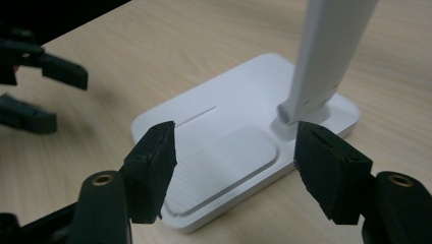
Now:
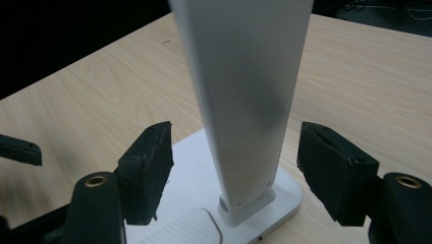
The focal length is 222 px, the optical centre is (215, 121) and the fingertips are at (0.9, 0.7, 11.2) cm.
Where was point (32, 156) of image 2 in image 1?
[79, 77]
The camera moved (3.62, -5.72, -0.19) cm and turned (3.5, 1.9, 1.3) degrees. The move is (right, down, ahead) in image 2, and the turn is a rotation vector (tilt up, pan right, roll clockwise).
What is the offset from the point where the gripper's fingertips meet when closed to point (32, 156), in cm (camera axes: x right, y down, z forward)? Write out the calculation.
In image 1: (79, 77)
Lens distortion: small
Without the rotation = (79, 77) rotated by (-3.5, -1.9, -1.3) degrees = (69, 93)
Disparity in y = 93 − 156 = -63 px
Pixels from centre = 93 − 121 = -28 px
Depth = (focal length × move down − pixels from centre × move ahead) ÷ disparity = (222 × (-5.72) − (-28) × (-0.19)) ÷ (-63) = (-1269.84 − 5.32) ÷ (-63) = -1275.16 ÷ (-63) = 20.2 cm
Right of the camera ≈ -16.9 cm
Down from the camera ≈ 3.2 cm
From the fingertips = (right, down, depth) − fingertips = (-16.9, 3.2, 20.2) − (0.9, 0.7, 11.2) = (-17.8, 2.5, 9.0) cm
Would the fingertips close on that exact spot? no
